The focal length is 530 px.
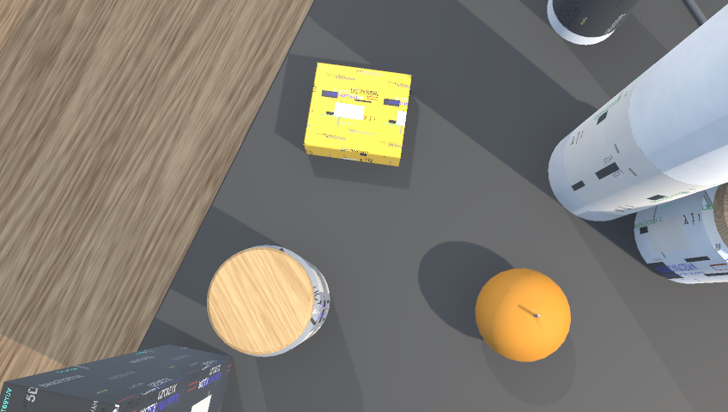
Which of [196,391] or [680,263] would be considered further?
[680,263]

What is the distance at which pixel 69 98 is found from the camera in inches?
49.18

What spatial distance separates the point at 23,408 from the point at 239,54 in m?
1.12

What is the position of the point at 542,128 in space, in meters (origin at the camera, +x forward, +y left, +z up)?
(0.501, -0.167, 0.073)

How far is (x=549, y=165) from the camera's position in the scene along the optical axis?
49.4cm

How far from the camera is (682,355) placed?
0.46m

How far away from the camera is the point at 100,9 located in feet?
4.22

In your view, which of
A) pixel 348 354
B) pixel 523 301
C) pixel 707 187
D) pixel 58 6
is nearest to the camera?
pixel 707 187

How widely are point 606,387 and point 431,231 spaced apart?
0.658ft

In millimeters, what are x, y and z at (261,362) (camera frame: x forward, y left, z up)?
(466, 89, -136)

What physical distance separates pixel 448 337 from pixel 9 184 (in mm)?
1164

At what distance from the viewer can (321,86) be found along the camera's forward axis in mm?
476

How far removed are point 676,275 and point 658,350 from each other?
0.225ft

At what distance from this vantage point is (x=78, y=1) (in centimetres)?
129.2

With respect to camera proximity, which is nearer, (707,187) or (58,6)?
(707,187)

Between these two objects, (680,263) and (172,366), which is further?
(680,263)

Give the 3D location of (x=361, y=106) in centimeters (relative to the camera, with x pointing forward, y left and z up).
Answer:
(47.3, 0.2, 8.8)

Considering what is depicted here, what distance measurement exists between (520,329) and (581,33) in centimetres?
28.2

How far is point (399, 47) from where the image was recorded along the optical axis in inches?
20.30

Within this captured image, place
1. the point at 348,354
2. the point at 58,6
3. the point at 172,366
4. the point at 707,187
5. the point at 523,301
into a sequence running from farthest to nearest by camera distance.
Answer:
the point at 58,6
the point at 348,354
the point at 523,301
the point at 172,366
the point at 707,187

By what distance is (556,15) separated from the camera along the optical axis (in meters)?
0.50

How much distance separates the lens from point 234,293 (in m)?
0.35

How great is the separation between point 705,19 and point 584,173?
236 mm
